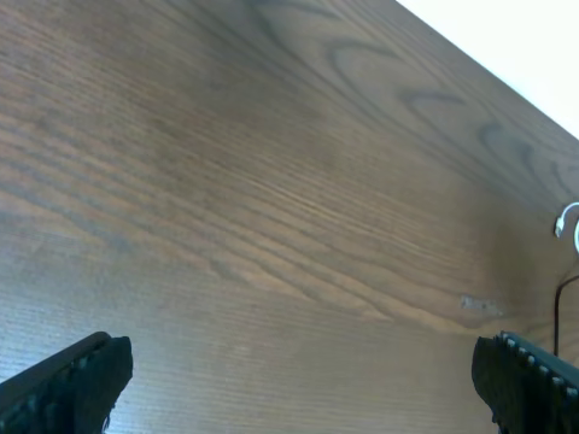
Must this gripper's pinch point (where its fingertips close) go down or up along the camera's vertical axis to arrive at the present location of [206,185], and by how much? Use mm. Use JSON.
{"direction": "up", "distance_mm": 61}

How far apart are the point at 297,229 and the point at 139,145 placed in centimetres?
15.3

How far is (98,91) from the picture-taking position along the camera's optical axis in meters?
0.299

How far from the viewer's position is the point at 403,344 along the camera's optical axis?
1.375 feet

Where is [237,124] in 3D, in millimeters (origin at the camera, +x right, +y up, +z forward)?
(-46, 81, 347)

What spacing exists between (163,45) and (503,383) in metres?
0.331

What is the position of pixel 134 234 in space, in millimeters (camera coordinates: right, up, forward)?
(-119, -13, 305)

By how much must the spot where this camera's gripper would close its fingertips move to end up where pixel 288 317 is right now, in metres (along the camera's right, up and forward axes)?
(-0.003, -0.058, 0.264)

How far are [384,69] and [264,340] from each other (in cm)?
31.2

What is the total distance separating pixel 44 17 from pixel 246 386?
32.5 cm

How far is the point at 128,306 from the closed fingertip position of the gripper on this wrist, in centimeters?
24.2

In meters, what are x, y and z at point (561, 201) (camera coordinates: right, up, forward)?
(0.415, 0.023, 0.577)

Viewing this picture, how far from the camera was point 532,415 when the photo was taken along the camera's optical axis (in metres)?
0.079

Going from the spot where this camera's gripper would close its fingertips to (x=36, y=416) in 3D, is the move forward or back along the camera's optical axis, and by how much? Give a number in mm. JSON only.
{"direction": "back", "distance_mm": 25}

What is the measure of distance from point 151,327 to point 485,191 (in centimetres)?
42.4

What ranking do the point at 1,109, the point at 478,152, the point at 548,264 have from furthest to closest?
the point at 548,264 → the point at 478,152 → the point at 1,109

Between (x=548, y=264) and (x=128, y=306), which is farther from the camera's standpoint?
(x=548, y=264)

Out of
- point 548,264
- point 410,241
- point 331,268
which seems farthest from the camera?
point 548,264

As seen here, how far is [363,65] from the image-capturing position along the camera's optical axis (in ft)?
1.364

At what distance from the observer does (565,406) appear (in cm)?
6.8

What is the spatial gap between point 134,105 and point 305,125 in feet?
0.502

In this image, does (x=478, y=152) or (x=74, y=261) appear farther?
(x=478, y=152)

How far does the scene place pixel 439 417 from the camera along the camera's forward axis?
1.438ft

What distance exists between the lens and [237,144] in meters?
0.346

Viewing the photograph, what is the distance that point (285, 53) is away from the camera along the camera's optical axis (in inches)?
14.69

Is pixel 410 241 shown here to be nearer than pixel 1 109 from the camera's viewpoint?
No

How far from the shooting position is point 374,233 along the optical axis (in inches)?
16.11
